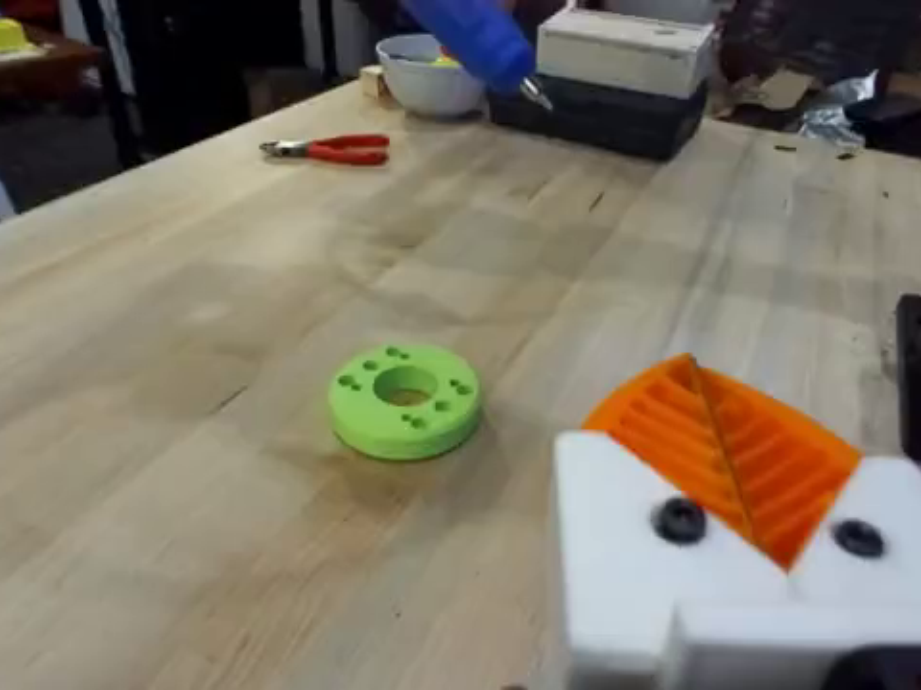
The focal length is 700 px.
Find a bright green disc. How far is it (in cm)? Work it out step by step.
Position in the image: (405, 386)
Edge pixels: (329, 402), (478, 402)
Apparent span = 478 - 329 = 149 px
Actual span ~ 8.5 cm
Depth = focal length * actual span / apparent span = 700 * 8.5 / 149 = 39.9 cm
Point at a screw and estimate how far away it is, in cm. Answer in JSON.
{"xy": [678, 518], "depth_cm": 11.0}
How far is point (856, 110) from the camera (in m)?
1.40
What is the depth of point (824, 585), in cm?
10.0
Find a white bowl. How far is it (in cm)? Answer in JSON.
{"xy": [440, 92], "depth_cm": 81.6}
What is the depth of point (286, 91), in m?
2.50
